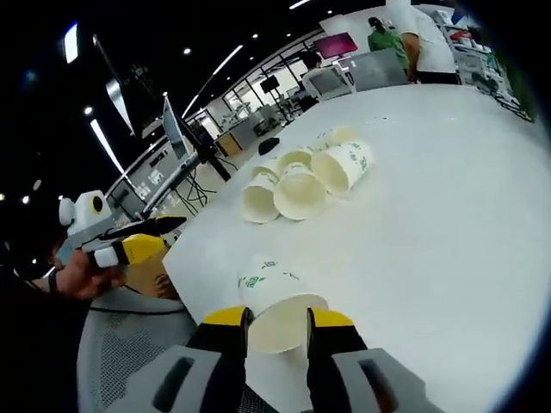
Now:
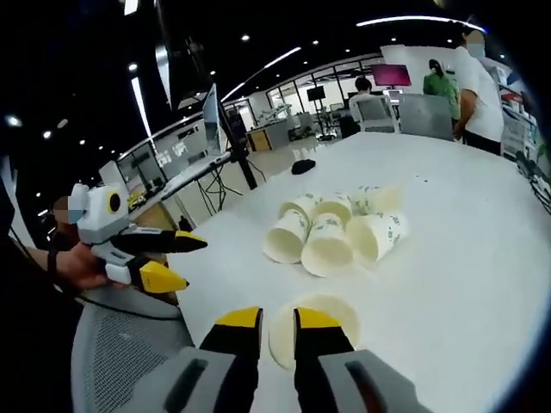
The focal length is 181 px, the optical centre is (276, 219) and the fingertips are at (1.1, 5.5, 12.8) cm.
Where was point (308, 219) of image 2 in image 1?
[277, 176]
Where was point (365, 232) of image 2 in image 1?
[328, 163]
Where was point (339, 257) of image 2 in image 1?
[313, 195]
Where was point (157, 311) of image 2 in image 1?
[161, 307]
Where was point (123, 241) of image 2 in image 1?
[109, 236]
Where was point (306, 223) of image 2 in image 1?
[275, 180]
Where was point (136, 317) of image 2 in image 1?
[141, 315]
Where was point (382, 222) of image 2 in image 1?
[341, 149]
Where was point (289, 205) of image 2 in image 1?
[256, 169]
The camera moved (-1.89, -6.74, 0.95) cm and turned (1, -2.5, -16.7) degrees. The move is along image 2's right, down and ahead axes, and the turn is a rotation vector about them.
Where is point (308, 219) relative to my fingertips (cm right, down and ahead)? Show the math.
Same point in image 1: (277, 176)
Lens distortion: small
Corrected for the turn = (277, 176) rotated by (-1, 2.5, 16.7) degrees = (297, 182)
Disparity in y = 182 - 219 = -37 px
Pixels from centre = 182 - 219 = -37 px
Depth = (focal length * move down - pixels from centre * move ahead) / disparity = (181 * (-6.74) - (-37) * 0.95) / (-37) = (-1219.94 - (-35.15)) / (-37) = -1184.79 / (-37) = 32.0 cm
Right of the camera = (x - centre x) * depth / focal length = (308 - 276) * 32.0 / 181 = 5.7 cm
Down from the camera = (y - centre y) * depth / focal length = (219 - 219) * 32.0 / 181 = 0.0 cm
From the fingertips = (right, down, depth) - fingertips = (5.7, 0.0, 32.0) - (1.1, 5.5, 12.8) = (4.6, -5.5, 19.2) cm
Between the fingers? no
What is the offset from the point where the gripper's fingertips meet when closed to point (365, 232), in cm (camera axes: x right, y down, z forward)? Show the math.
Same point in image 1: (328, 163)
Lens distortion: too large to triangulate
Estimated depth ~ 22.3 cm
Right of the camera ~ 11.9 cm
Down from the camera ~ 1.8 cm
From the fingertips = (right, down, depth) - fingertips = (11.9, 1.8, 22.3) - (1.1, 5.5, 12.8) = (10.8, -3.7, 9.5) cm
Between the fingers? no
